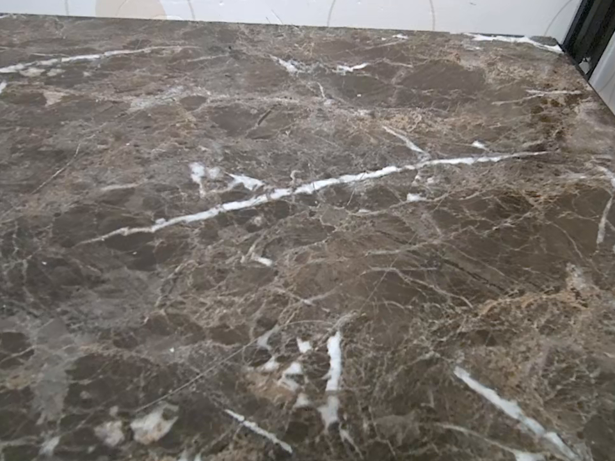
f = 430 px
depth diff the spot at pixel <475, 138> - the spot at pixel <411, 256> (centimetres): 6.6
the spot at pixel <526, 277> depth from viewpoint (centimetres): 21.1
deeper of the spot at pixel <613, 194> and the spot at pixel <201, 431>: spot at pixel <613, 194>
point-to-point distance the spot at pixel <526, 277>–the spot at pixel <421, 385> (centimetres): 8.4
